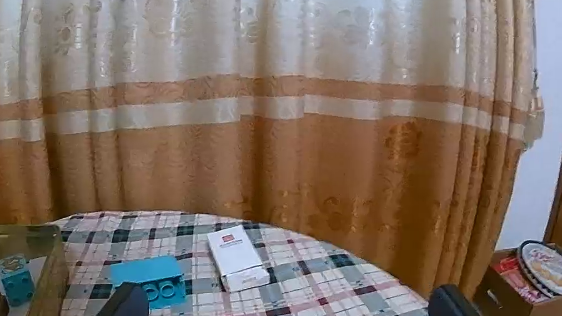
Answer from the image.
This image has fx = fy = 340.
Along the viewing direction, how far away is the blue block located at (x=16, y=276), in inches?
8.9 inches from the camera.

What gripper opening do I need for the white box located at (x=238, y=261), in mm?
Something like 40 millimeters.

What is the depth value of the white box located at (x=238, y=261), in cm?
Approximately 31.2 centimeters.

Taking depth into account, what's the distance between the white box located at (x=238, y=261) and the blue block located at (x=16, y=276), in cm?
Roughly 21.4 centimeters.

